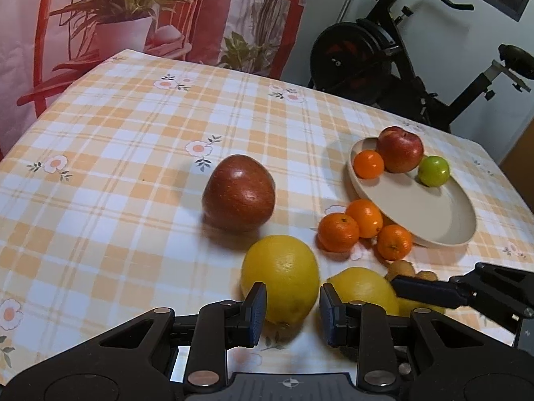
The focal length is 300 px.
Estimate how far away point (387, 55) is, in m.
1.168
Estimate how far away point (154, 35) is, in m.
0.529
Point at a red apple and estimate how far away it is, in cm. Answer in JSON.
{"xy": [401, 149], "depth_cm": 35.2}
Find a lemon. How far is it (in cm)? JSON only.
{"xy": [281, 261], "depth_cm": 18.9}
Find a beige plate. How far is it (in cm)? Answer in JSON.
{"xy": [438, 216], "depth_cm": 35.9}
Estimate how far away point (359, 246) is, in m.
0.289
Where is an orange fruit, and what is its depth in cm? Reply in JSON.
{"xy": [363, 210], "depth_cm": 28.0}
